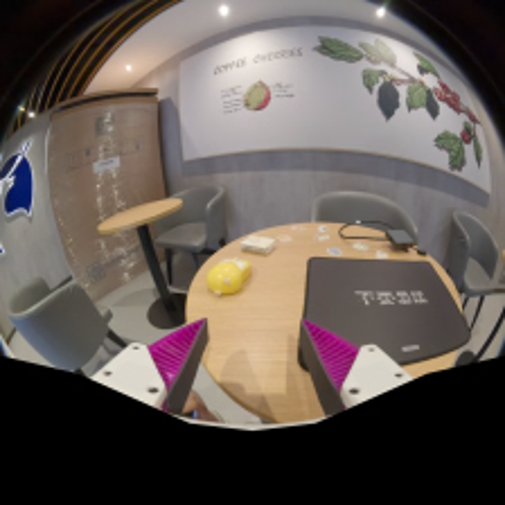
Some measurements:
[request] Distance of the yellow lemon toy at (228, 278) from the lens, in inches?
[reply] 11.8
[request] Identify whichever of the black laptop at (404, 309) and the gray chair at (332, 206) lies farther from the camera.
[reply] gray chair
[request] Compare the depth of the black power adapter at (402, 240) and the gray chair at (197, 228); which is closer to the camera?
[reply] black power adapter
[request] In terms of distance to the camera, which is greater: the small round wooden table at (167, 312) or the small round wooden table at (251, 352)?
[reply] small round wooden table at (167, 312)
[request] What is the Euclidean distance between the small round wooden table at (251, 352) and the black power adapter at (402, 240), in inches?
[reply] 16.1
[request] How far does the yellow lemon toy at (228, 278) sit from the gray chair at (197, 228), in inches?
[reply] 58.0
